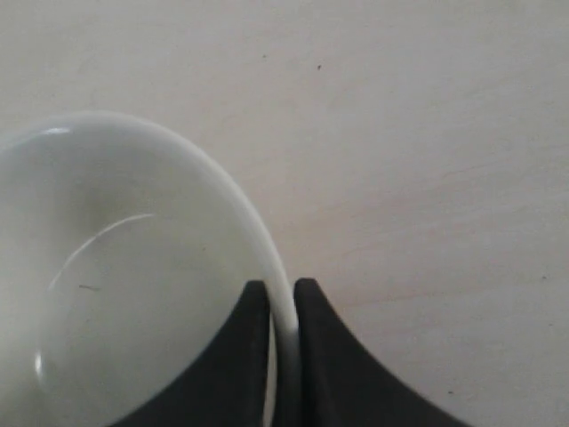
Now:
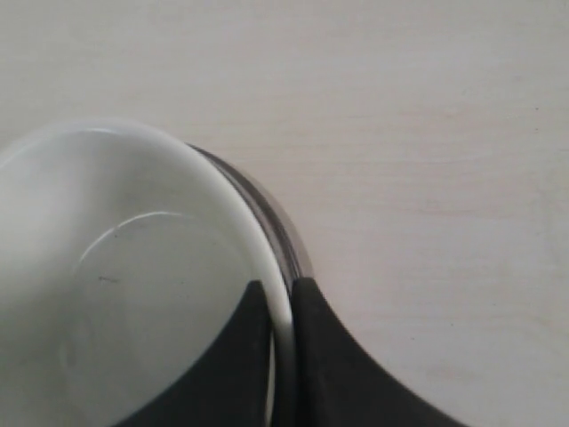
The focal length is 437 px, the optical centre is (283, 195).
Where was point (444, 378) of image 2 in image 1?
out of view
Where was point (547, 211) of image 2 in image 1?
out of view
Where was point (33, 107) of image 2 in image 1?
out of view
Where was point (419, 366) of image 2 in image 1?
out of view
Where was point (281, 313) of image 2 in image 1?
moved
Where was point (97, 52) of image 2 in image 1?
out of view
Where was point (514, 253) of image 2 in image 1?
out of view
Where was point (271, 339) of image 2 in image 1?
on the gripper
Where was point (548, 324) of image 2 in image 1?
out of view
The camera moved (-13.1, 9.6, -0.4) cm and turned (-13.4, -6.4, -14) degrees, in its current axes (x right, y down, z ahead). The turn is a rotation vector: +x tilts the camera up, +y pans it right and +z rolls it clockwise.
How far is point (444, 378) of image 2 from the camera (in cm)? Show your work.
Match in image 1: out of view, so can't triangulate
Depth by eye ≈ 17.7 cm
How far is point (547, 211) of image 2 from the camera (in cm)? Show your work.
Match in image 1: out of view, so can't triangulate
Depth by eye ≈ 16.6 cm
